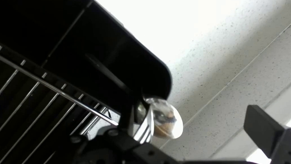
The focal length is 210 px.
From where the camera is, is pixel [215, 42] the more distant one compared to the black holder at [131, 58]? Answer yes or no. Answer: yes
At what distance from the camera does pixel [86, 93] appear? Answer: about 16.3 cm
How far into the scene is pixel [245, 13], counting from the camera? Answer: about 39.9 cm
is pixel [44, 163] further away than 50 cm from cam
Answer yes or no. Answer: no
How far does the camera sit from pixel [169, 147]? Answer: about 46.2 cm
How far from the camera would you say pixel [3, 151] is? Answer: about 27.7 cm
